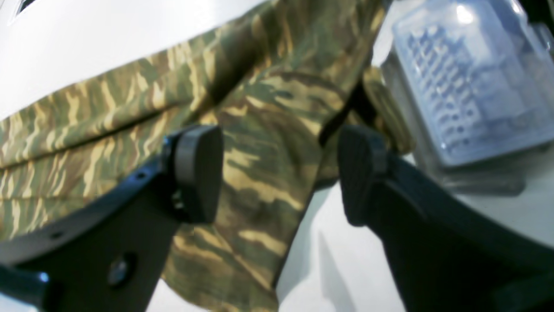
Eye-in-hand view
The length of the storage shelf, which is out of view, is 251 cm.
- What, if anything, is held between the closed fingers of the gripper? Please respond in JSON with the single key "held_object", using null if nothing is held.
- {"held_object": null}
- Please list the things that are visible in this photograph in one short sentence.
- The photograph shows a camouflage-patterned cloth, a clear plastic object, black gripper parts and a white surface.
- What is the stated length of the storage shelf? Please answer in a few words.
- 251 cm
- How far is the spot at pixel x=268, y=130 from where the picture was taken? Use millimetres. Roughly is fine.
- approx. 228 mm
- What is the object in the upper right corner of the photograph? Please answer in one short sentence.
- It is a clear, ridged plastic object that resembles a container or housing.
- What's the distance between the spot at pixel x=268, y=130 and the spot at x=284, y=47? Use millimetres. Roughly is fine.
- approx. 97 mm
